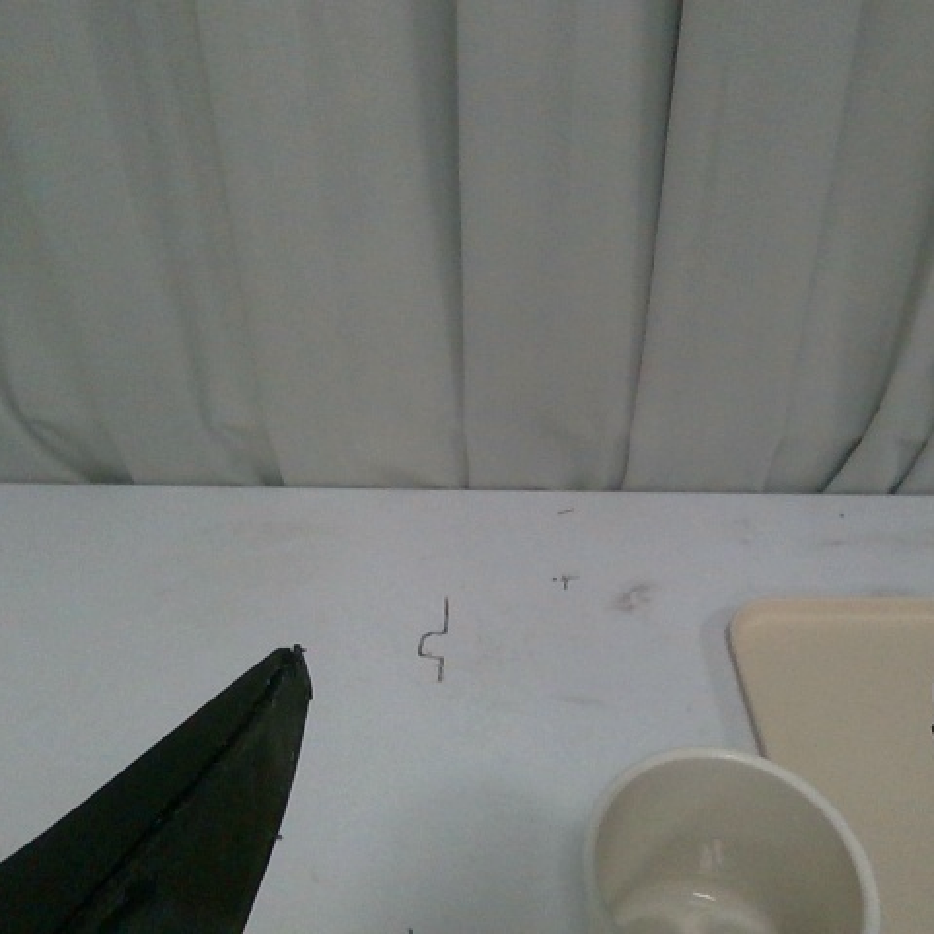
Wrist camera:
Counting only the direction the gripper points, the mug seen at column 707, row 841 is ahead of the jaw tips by 120 mm.
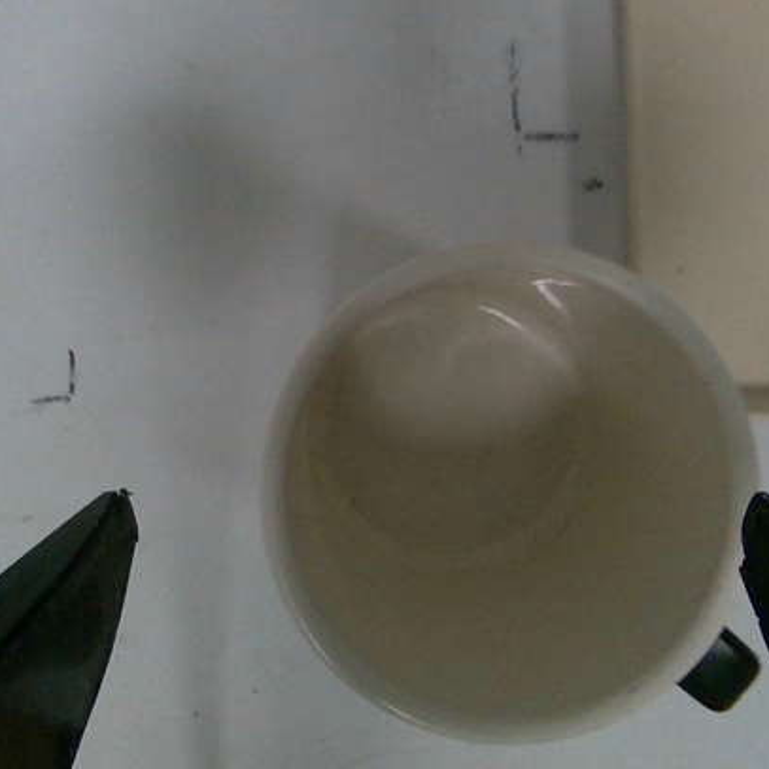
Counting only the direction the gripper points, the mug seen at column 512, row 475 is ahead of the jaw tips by 89 mm.
